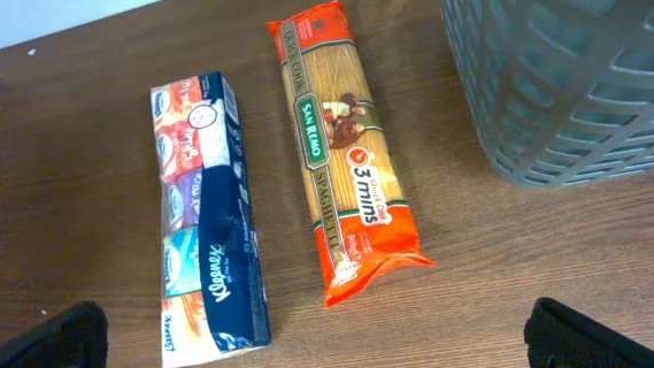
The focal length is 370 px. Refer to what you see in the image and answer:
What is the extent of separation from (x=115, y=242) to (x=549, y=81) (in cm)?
41.5

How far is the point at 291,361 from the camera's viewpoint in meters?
0.32

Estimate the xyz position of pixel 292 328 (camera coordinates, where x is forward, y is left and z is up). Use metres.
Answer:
(0.326, 0.030, -0.127)

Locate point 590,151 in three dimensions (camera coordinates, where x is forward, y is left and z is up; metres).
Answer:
(0.198, -0.144, 0.018)

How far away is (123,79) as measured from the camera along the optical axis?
47.8 cm

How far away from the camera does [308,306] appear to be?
329 mm

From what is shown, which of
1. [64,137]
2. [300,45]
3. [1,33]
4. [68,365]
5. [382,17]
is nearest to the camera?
[68,365]

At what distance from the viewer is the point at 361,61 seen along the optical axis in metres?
0.41

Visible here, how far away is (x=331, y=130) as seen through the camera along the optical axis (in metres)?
0.34

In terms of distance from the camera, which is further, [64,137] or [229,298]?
[64,137]

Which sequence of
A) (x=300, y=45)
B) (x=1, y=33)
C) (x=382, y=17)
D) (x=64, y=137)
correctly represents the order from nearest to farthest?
(x=300, y=45) → (x=382, y=17) → (x=64, y=137) → (x=1, y=33)

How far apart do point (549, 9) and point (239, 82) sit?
35.9 centimetres

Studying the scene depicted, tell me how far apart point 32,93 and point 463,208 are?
0.56 m

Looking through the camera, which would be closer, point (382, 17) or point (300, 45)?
point (300, 45)

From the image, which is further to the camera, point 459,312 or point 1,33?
point 1,33

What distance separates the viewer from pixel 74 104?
0.48 m

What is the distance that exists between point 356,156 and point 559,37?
0.21 m

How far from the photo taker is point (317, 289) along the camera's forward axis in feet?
1.09

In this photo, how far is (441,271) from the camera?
313 millimetres

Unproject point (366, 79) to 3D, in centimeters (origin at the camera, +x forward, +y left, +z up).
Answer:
(37.2, -3.9, 10.3)

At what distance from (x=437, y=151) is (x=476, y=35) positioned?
0.476 feet

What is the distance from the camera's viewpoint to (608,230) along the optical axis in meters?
0.29

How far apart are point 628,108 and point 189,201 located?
0.30 m
